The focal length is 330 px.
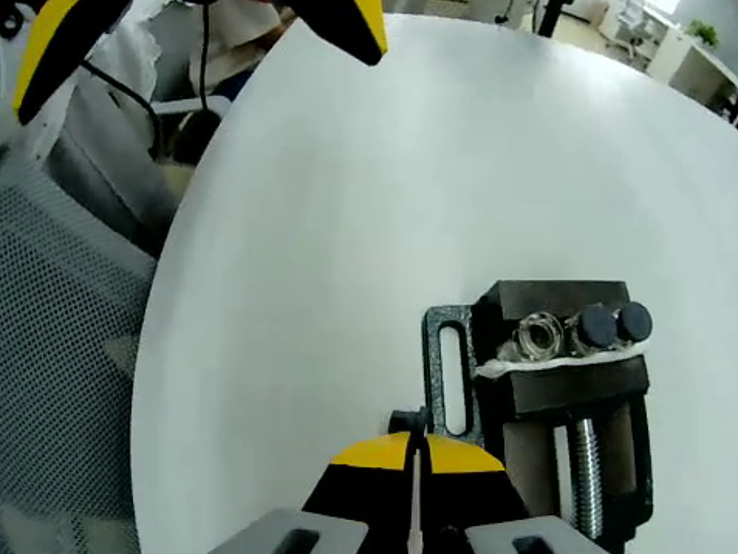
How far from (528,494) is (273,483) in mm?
123

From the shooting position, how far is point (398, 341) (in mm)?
173

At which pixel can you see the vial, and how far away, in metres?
(539, 338), 0.124 metres

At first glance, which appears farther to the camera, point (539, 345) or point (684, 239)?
point (684, 239)

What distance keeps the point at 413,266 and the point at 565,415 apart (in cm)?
11.8

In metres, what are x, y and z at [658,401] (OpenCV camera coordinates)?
(0.187, 0.084, 0.141)

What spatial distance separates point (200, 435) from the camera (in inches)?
5.92

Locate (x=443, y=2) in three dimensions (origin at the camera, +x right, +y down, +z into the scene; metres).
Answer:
(0.575, -2.524, 2.163)

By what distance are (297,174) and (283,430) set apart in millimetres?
173

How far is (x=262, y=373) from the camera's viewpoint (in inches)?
6.56

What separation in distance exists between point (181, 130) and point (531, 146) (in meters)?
0.810

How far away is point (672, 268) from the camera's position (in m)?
0.186

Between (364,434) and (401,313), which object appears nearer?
(364,434)

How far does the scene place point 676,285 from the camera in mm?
179

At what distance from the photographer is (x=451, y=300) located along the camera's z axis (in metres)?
0.182

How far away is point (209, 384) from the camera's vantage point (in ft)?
0.538

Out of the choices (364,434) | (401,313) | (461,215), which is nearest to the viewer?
(364,434)

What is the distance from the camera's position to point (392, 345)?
171 mm

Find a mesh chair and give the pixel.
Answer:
[36,350]
